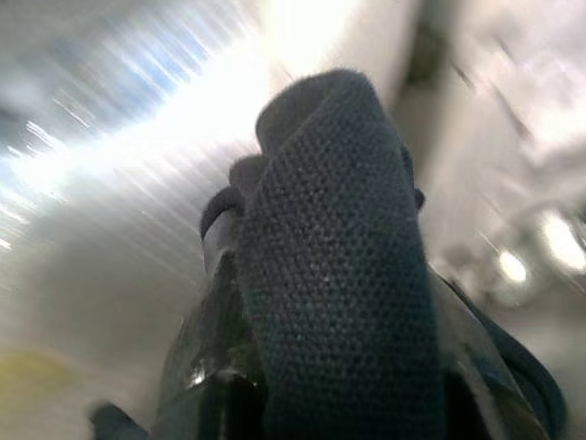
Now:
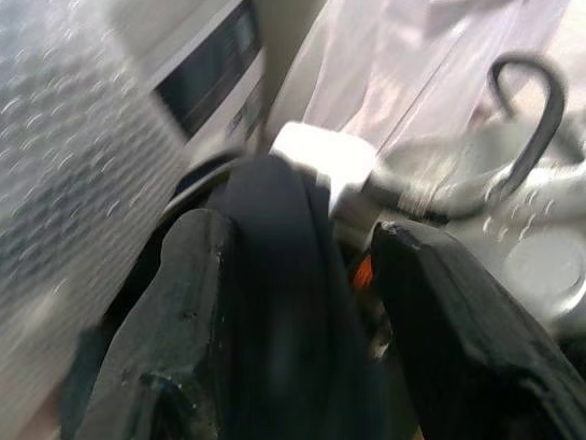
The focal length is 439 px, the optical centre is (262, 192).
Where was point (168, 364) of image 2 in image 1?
on the gripper
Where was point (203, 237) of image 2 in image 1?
on the gripper
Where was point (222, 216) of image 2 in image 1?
on the gripper
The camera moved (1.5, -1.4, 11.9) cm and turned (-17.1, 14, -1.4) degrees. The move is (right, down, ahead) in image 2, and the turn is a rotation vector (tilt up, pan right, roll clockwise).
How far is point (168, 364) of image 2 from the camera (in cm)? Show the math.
Same point in image 1: it moves with the camera, so can't triangulate
Depth by eye ≈ 5.7 cm
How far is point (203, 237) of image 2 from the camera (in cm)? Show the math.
Same point in image 1: it moves with the camera, so can't triangulate
Depth by eye ≈ 8.0 cm
